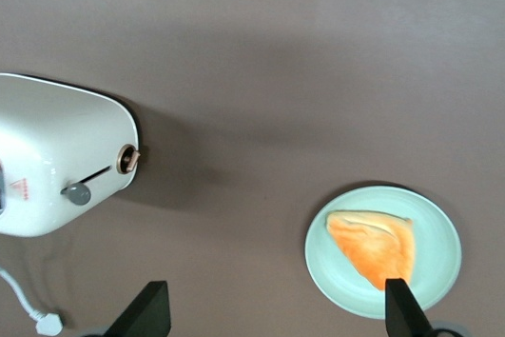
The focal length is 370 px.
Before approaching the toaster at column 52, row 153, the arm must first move 0.238 m left and 0.024 m up.
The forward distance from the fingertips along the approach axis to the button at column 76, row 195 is 0.208 m.
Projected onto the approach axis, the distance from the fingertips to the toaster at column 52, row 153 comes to 0.205 m.
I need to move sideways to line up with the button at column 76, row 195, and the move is 0.219 m left.
